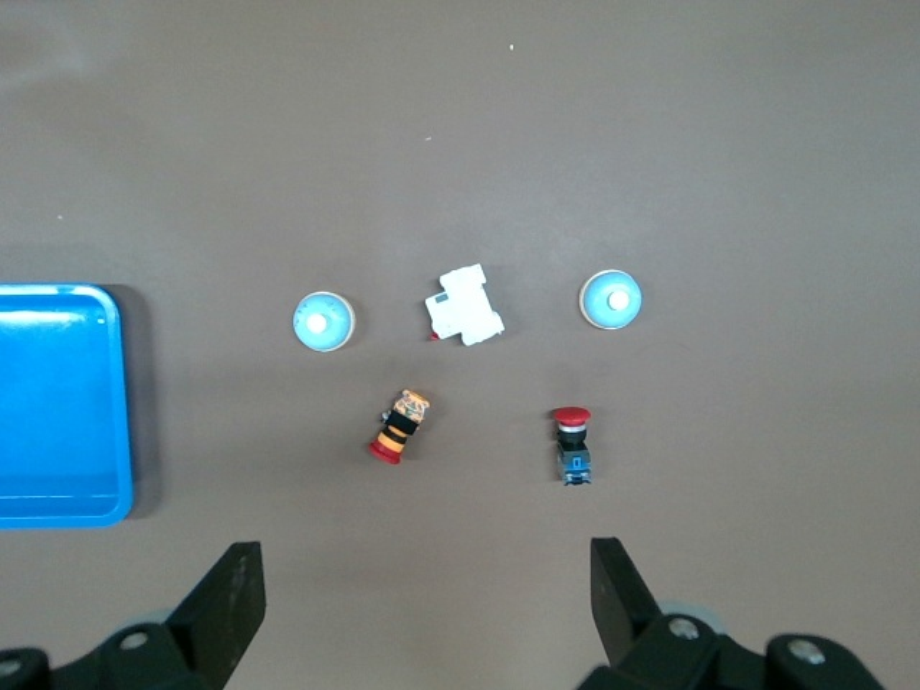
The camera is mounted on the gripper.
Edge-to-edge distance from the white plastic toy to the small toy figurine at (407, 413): 2.6 inches
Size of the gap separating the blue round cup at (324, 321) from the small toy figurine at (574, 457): 9.1 inches
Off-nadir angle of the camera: 6 degrees
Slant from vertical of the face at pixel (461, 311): 89 degrees
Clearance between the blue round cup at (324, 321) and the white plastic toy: 3.1 inches
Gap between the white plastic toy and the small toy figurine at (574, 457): 4.2 inches
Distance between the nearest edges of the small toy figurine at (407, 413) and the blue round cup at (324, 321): 3.2 inches
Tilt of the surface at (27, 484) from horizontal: 2 degrees
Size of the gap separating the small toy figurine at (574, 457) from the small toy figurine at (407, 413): 5.2 inches
